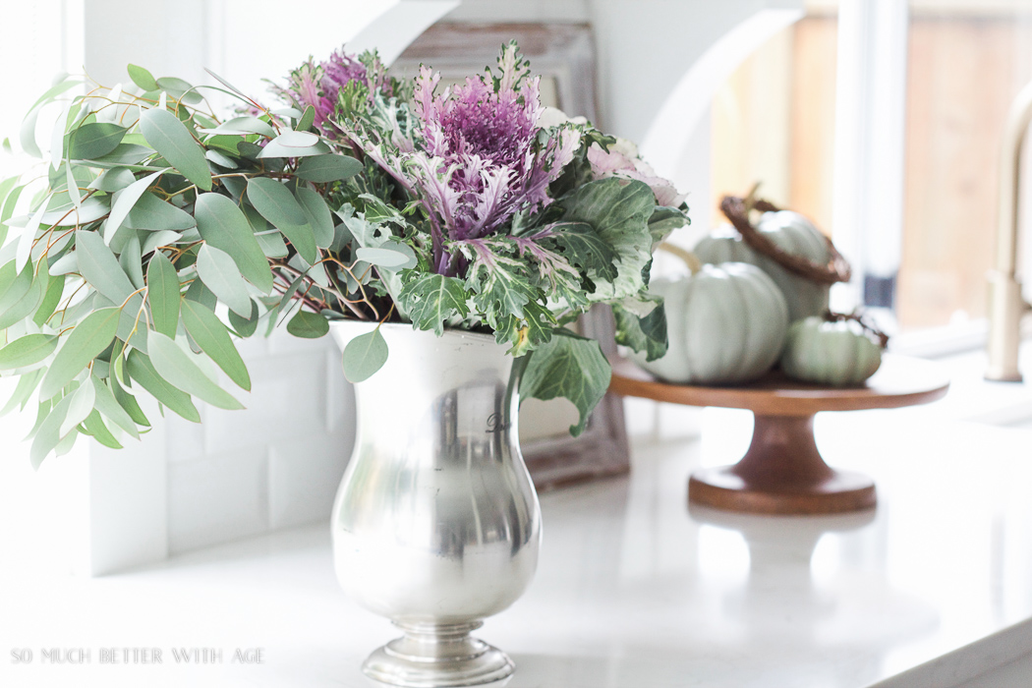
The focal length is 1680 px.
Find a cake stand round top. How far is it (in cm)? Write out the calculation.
Location: (798, 394)
Edges: (612, 391), (946, 388)
Size in pixels = √((946 − 612)² + (391 − 388)²) = 334 px
Real size ≈ 28.9 cm
Depth = focal length × real size / size in pixels = 1680 × 28.9 / 334 = 145.4 cm
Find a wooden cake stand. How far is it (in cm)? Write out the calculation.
Location: (788, 434)
Edges: (609, 388), (944, 394)
Size in pixels = √((944 − 609)² + (394 − 388)²) = 335 px
Real size ≈ 29.9 cm
Depth = focal length × real size / size in pixels = 1680 × 29.9 / 335 = 149.9 cm
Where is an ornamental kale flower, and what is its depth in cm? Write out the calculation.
Location: (473, 154)
Edges: (417, 199), (539, 99)
Size in pixels = √((539 − 417)² + (199 − 99)²) = 158 px
Real size ≈ 9.5 cm
Depth = focal length × real size / size in pixels = 1680 × 9.5 / 158 = 101.0 cm
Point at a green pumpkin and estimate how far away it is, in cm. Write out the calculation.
Location: (718, 325)
Edges: (642, 367), (780, 292)
Size in pixels = √((780 − 642)² + (367 − 292)²) = 157 px
Real size ≈ 13.6 cm
Depth = focal length × real size / size in pixels = 1680 × 13.6 / 157 = 145.5 cm
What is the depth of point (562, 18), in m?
1.584
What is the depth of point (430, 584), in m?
1.070
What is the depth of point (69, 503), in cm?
130.7
